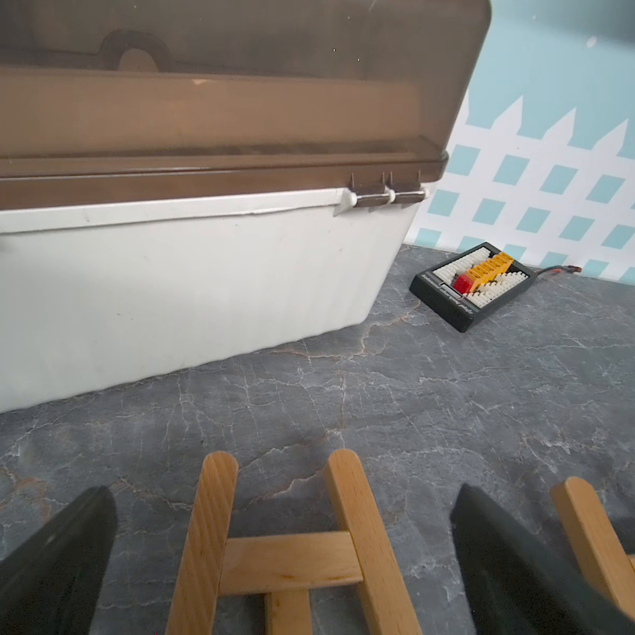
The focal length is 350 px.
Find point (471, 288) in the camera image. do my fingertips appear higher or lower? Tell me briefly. In the camera image, the fingertips appear lower than point (471, 288).
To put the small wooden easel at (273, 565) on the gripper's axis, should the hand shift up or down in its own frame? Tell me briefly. Move down.
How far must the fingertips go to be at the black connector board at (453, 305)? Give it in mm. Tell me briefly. Estimated at 288 mm.
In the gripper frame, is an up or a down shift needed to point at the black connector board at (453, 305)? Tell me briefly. Go down.
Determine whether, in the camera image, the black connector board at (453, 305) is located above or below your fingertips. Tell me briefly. In the camera image, the black connector board at (453, 305) is above the fingertips.
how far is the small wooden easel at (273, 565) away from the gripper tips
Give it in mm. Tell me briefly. About 83 mm from the small wooden easel at (273, 565).
